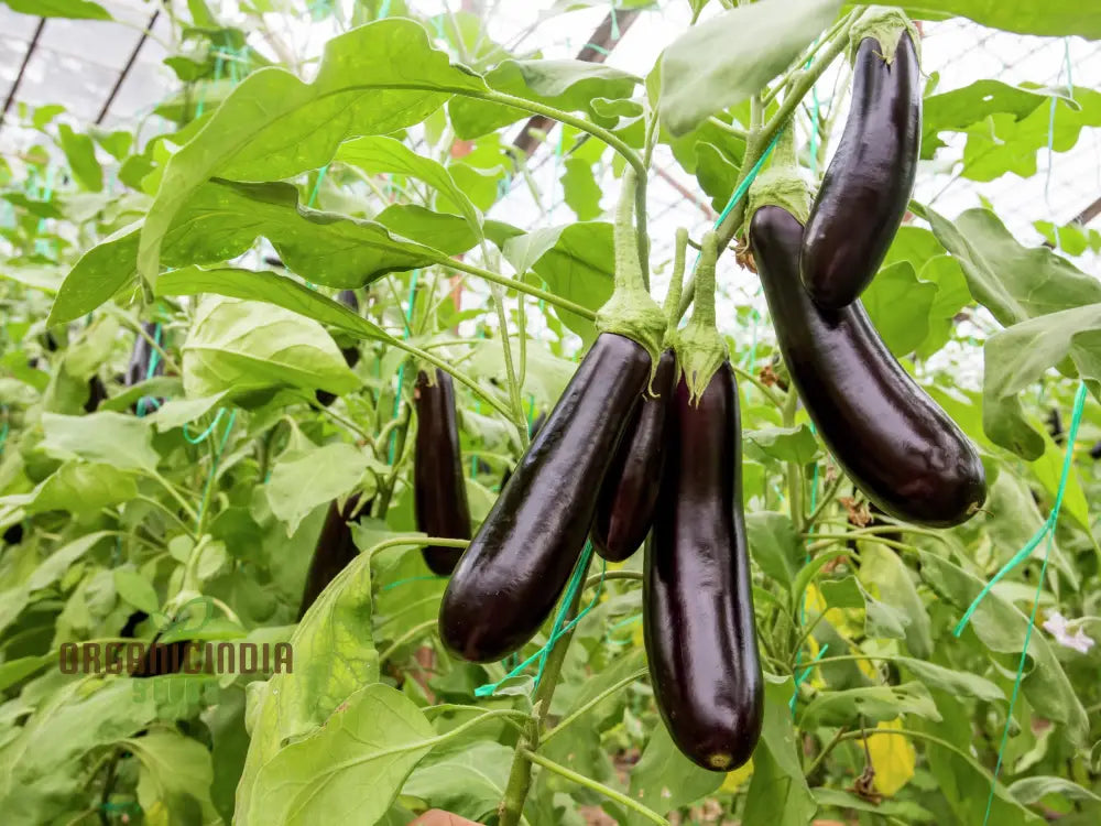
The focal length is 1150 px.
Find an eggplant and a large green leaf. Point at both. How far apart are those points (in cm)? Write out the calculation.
Eggplant: pixel (705, 586), depth ≈ 47.0 cm
Large green leaf: pixel (296, 110), depth ≈ 49.3 cm
Difference across the image ≈ 26.4 cm
Depth difference = 49.3 − 47.0 = 2.3 cm
Distance = √(difference across the image² + depth difference²) = √(26.4² + 2.3²) = 26.5 cm
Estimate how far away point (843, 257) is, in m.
0.450
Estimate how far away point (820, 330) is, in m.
0.476
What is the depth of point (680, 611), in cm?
46.7
